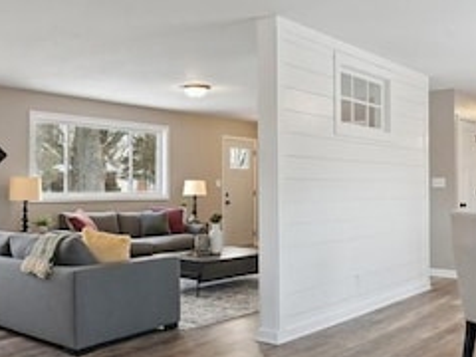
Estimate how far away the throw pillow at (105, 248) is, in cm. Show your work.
Endpoints: (81, 238), (131, 247)
Real size ≈ 39.0 cm
Size in the image = √((131 − 81)² + (247 − 238)²) = 51 px
Focal length ≈ 570 px
Distance = focal length × real size / size in the image = 570 × 39.0 / 51 = 435.9 cm
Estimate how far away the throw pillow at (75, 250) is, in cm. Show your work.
Endpoints: (53, 260), (96, 260)
Real size ≈ 31.9 cm
Size in the image = 96 − 53 = 43 px
Distance = focal length × real size / size in the image = 570 × 31.9 / 43 = 422.9 cm
